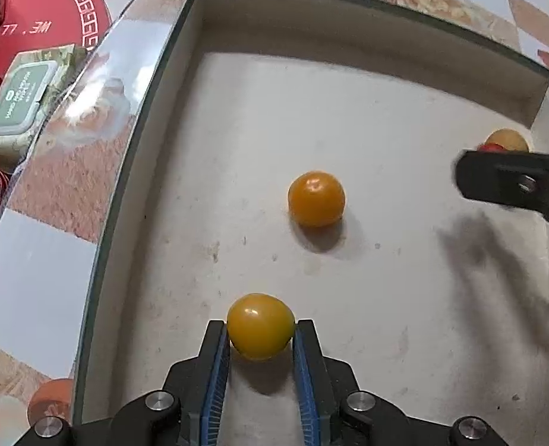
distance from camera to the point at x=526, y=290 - 15.1 cm
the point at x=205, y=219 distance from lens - 14.6 cm
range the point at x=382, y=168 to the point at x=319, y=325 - 7.5 cm
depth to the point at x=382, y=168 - 16.1 cm
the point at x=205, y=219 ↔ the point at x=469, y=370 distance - 13.2 cm
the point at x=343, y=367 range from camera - 9.6 cm
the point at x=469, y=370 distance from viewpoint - 13.6 cm
